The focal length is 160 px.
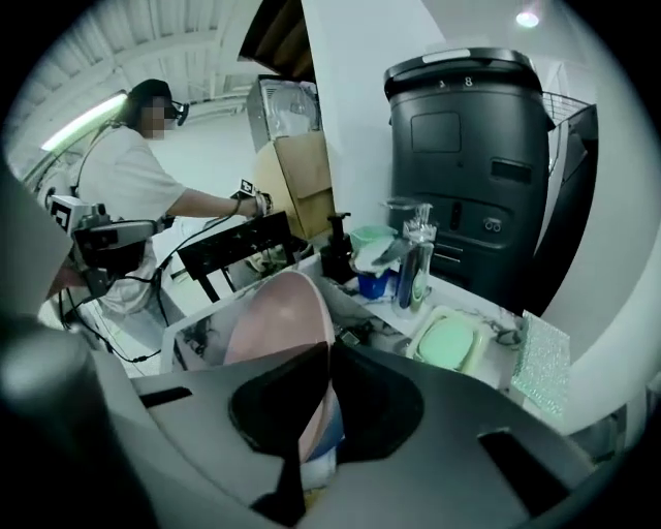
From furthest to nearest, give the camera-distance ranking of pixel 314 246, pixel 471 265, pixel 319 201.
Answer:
pixel 314 246
pixel 319 201
pixel 471 265

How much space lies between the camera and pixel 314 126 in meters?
1.187

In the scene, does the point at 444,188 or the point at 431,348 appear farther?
the point at 444,188

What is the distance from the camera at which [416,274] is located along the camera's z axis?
0.190 meters

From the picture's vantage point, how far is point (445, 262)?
48.1 centimetres

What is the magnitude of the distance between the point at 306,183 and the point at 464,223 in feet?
1.982

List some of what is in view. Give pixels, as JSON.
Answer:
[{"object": "plate", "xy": [274, 321]}, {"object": "black bin", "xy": [470, 156]}, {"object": "glittery cloth", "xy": [544, 359]}]

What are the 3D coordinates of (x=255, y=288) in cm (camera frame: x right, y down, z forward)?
(-14.7, 4.7, 28.3)

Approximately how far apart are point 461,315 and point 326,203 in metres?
0.713

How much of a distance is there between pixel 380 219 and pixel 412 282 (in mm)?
719

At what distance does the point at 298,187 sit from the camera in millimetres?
598

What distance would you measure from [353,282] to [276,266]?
1113mm

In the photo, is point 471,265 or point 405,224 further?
point 471,265

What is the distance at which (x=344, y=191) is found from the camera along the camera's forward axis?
635mm

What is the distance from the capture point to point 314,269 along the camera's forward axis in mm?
349

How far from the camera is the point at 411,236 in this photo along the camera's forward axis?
6.68 inches

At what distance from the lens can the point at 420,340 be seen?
6.95 inches

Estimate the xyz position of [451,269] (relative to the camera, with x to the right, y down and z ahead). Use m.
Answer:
(0.429, 0.015, 0.472)
